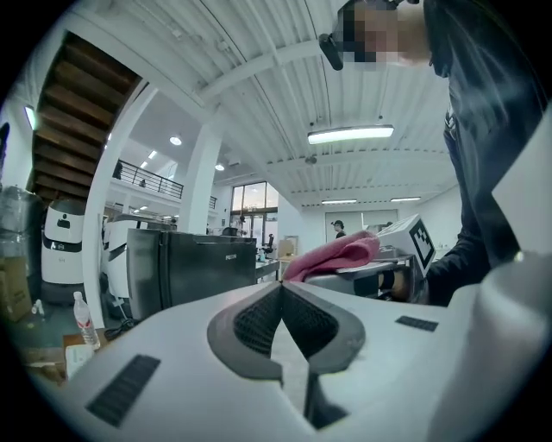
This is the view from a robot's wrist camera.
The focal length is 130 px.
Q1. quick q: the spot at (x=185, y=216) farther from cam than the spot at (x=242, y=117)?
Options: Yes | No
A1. No

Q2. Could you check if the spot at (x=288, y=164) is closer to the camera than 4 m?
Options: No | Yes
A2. Yes

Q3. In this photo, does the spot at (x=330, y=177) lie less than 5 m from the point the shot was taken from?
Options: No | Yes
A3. Yes

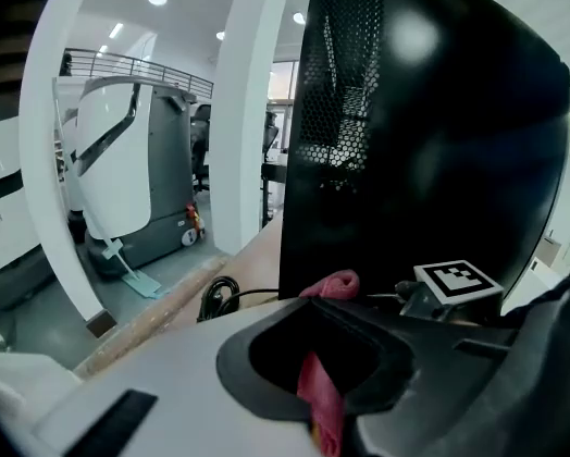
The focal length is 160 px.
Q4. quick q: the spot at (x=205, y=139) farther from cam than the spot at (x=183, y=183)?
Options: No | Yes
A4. Yes

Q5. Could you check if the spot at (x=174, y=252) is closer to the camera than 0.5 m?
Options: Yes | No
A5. No

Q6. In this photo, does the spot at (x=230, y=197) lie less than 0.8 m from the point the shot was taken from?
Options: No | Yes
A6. No

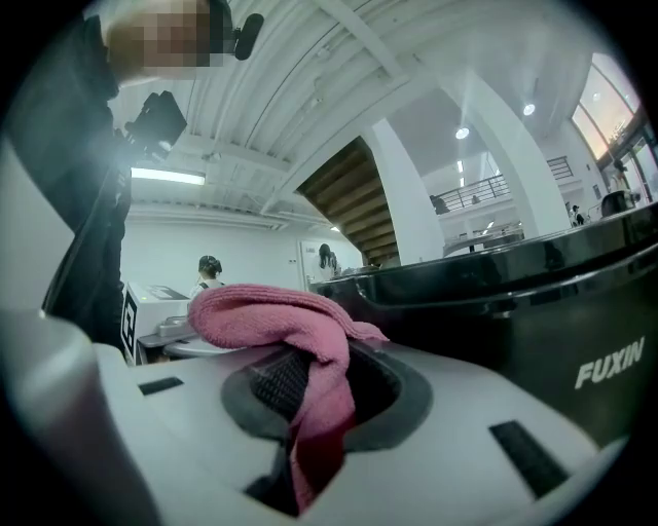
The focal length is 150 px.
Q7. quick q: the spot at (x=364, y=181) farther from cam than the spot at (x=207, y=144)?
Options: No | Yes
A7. Yes

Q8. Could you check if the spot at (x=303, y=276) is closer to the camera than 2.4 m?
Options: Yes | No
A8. No

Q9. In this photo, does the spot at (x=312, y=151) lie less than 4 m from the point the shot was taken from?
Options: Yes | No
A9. Yes

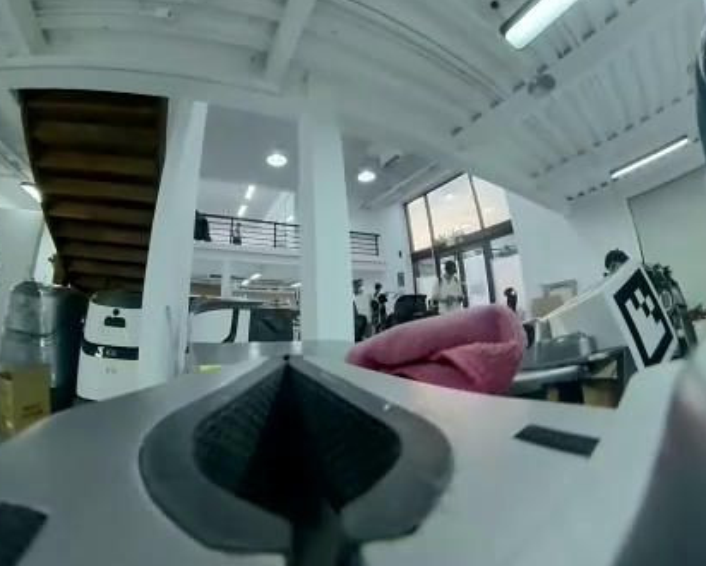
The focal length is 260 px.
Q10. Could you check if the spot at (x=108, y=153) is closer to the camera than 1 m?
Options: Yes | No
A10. No

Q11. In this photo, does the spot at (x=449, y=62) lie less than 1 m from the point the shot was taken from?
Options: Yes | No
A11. No

